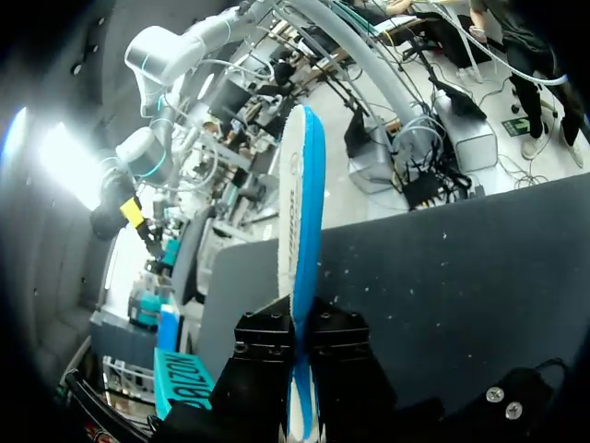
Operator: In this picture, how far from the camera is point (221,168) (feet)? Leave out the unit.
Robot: 12.3
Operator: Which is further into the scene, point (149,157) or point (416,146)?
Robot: point (416,146)
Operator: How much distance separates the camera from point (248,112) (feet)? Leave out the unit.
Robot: 6.6
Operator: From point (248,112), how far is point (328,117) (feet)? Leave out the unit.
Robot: 3.3
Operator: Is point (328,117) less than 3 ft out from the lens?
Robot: Nope
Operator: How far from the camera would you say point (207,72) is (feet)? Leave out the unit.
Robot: 13.4
